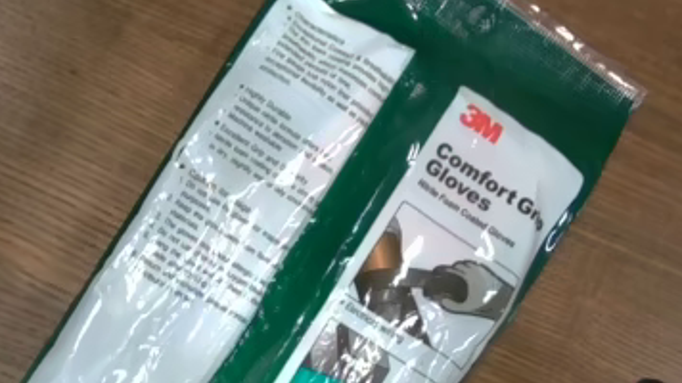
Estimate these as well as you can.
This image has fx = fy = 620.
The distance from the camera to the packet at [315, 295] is 8.4 inches.
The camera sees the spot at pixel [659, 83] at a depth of 10.3 inches.
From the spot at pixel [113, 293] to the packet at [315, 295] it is 2.6 inches.
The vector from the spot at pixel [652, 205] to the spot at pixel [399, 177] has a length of 4.2 inches.
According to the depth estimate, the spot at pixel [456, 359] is 8.7 inches from the camera.
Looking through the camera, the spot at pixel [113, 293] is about 7.8 inches away.
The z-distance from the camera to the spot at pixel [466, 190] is 9.1 inches.
